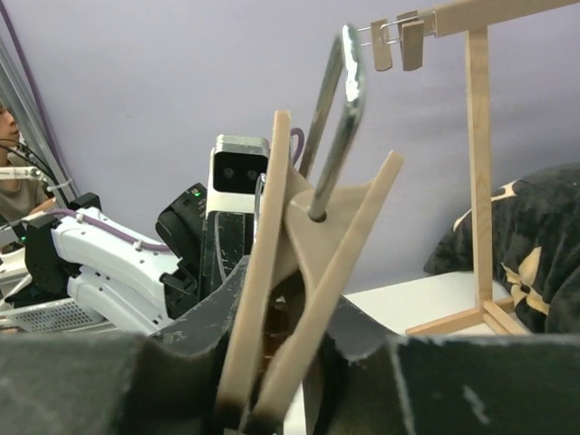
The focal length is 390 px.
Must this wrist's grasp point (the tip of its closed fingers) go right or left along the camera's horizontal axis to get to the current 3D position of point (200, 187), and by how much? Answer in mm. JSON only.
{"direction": "left", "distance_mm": 82}

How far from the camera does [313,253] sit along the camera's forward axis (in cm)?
8.2

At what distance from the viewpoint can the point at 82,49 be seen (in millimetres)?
648

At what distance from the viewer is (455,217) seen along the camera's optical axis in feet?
2.640

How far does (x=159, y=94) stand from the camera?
2.242 ft

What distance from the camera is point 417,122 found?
72.0cm

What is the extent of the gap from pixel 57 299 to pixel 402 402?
100.6 cm

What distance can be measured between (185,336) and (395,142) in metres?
0.715

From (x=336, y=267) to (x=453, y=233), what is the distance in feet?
2.439

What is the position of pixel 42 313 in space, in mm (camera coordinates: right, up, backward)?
(-565, -218, -873)

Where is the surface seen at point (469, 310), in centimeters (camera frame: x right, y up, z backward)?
(29.6, -15.3, -64.9)

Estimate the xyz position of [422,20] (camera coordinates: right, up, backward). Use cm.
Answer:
(15.0, 22.3, -44.5)

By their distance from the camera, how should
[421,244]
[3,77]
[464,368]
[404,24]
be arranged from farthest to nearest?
[421,244]
[3,77]
[404,24]
[464,368]

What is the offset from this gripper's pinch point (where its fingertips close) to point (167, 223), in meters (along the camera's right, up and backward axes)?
(-0.111, 0.012, -0.220)

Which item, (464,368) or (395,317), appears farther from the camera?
(395,317)

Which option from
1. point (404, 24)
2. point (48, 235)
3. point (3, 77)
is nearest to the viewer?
point (404, 24)

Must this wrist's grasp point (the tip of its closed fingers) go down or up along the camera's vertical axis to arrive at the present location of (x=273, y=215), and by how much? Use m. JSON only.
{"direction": "up", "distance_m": 0.018}

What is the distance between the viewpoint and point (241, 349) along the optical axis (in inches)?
2.93

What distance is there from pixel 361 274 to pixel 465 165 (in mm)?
305

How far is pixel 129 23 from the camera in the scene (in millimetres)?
634

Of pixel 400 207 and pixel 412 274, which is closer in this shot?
pixel 400 207

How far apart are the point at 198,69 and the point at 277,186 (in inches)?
25.40

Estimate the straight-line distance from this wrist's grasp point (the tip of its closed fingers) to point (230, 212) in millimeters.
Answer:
147

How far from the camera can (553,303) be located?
21.12 inches

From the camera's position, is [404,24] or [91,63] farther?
[91,63]

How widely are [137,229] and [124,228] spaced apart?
323 millimetres

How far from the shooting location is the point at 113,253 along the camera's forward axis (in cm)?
45.2
